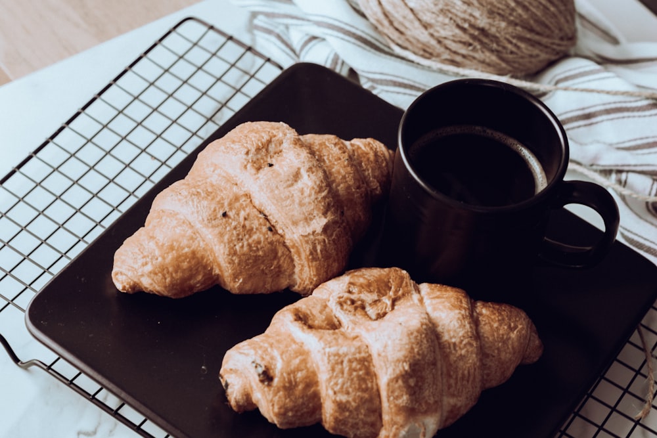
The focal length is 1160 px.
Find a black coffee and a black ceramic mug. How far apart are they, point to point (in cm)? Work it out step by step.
Black coffee: at (477, 166), depth ~ 57.4 cm
Black ceramic mug: at (485, 187), depth ~ 57.1 cm
Difference in the image plane ~ 1.1 cm
Depth difference = 57.4 - 57.1 = 0.3 cm
Total distance = sqrt(difference in the image plane**2 + depth difference**2) = sqrt(1.1**2 + 0.3**2) = 1.1 cm
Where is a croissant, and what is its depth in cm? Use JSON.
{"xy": [257, 214], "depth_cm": 57.0}
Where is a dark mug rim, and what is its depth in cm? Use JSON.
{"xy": [504, 88], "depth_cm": 56.0}
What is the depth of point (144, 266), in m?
0.573
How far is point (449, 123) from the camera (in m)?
0.574
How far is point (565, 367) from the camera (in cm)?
59.4
